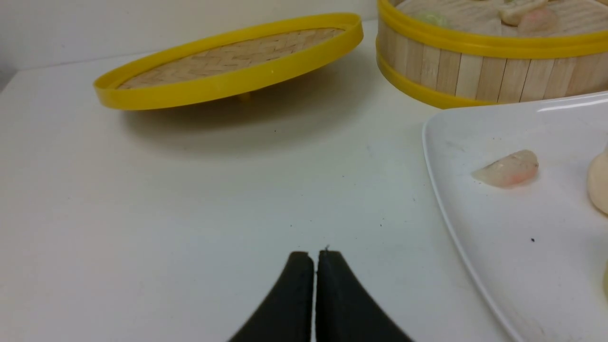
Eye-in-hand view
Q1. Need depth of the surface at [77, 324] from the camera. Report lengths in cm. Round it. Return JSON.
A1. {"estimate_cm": 26}

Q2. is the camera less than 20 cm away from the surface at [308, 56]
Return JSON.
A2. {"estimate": false}

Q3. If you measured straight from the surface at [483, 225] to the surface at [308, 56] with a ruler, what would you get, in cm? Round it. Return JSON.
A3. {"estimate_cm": 18}

